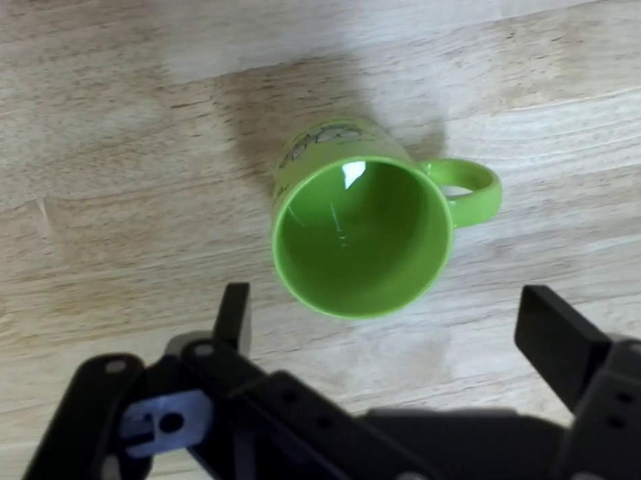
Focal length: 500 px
**Question:** How much distance separates the camera from point (304, 210) (inches)? Tell me briefly.
**Answer:** Measured from the camera, point (304, 210) is 12.7 inches away.

**Question:** how much further is the mug at (360, 247) than point (365, 461) from the cam
Answer in inches. Answer in a sentence.
**Answer:** The camera's distance to the mug at (360, 247) is greater than its distance to point (365, 461) by 9.5 inches.

**Question:** What depth would a depth sensor at the camera report for point (51, 434) (inches)? Tell me briefly.
**Answer:** Point (51, 434) sits 3.4 inches from the camera.

**Question:** How far does the camera sit from point (634, 307) (inches)? Tell me briefly.
**Answer:** Along the camera's viewing axis, point (634, 307) is 15.1 inches out.

**Question:** Which is the far one, point (487, 43) or point (563, 316)? Answer in a sentence.
**Answer:** When point (487, 43) and point (563, 316) are compared by camera distance, the farther is point (487, 43).

**Question:** How far from the camera would you say point (476, 89) is (inches)? Answer in a sentence.
**Answer:** From where the picture was taken, point (476, 89) is about 11.9 inches away.

